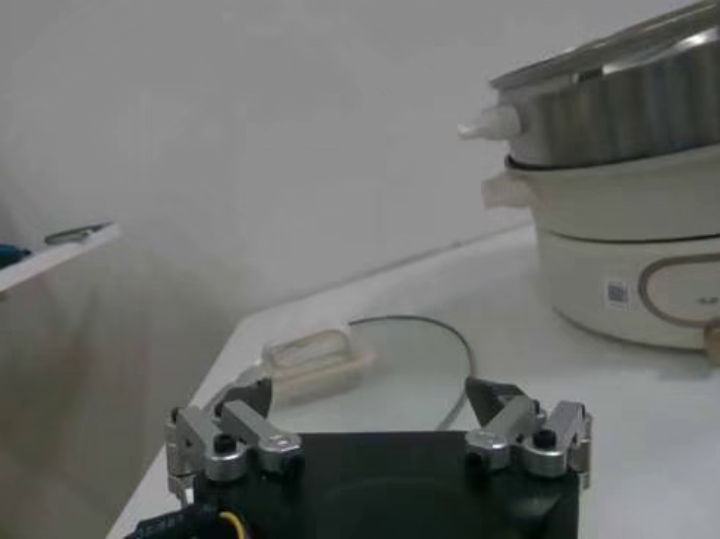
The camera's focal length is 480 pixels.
**Report the depth value at the cover at (406,352). Round it.**
0.49 m.

**Estimate the camera's range to pixel (511,49). Round it.**
0.66 m.

**Tell me how far it is between the cover at (406,352) and pixel (206,41). Round it.**
0.52 m.

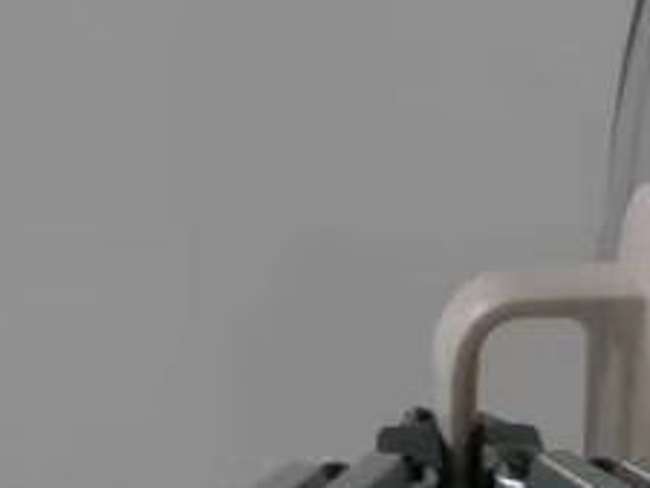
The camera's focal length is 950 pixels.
**Report the depth value at pixel (117,163). Round it.**
0.53 m.

**Estimate the camera's range to pixel (385,356). Round it.**
0.52 m.

**Tell me how far it is between pixel (117,163) and pixel (111,36). Round it.**
0.07 m.

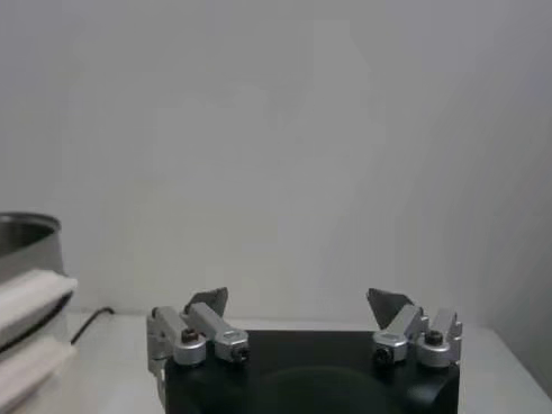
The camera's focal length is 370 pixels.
**Report the depth value at pixel (457,136). Round it.**
0.51 m.

**Estimate the camera's range to pixel (258,144). Round it.**
0.56 m.

**Tell me how far it is between pixel (457,136) and pixel (526,386). Round it.**
0.33 m.

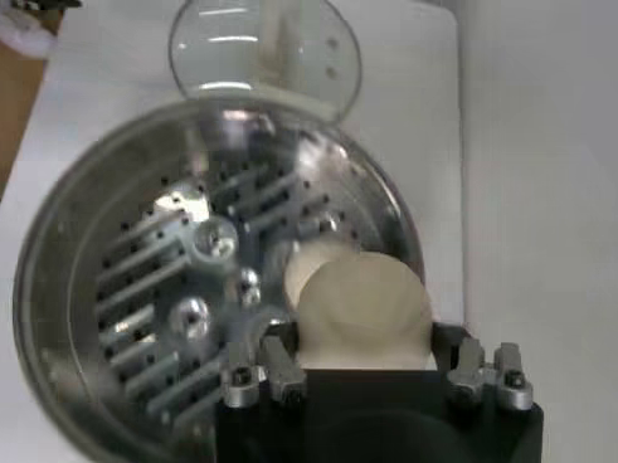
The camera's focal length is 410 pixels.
**Report the depth value at pixel (248,110). Round it.**
0.37 m.

**Estimate the camera's range to the held bun at (363,308). Round it.**
0.22 m.

**Tell me how far it is between the held bun at (363,308) and the perforated tray at (189,302). Round it.**
0.21 m.

